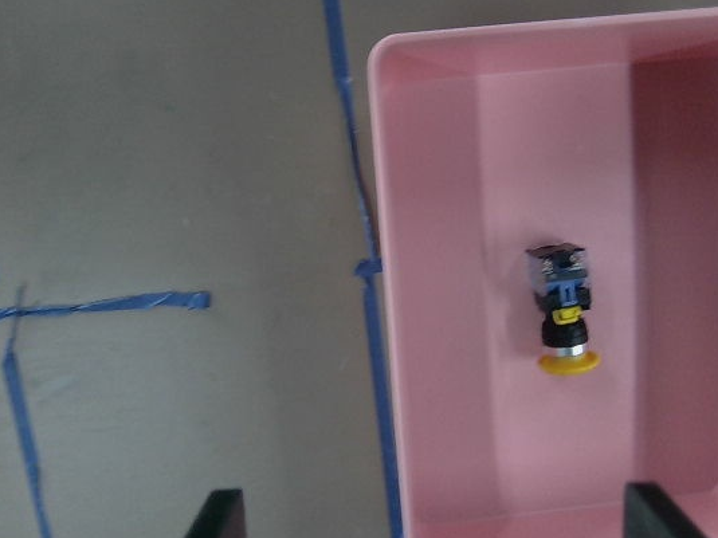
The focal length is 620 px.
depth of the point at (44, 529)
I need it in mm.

425 mm

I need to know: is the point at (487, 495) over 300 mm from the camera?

yes

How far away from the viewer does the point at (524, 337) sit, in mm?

404 mm

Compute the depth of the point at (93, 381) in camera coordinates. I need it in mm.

410 mm

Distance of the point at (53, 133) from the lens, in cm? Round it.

39 cm

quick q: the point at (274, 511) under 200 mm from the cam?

no

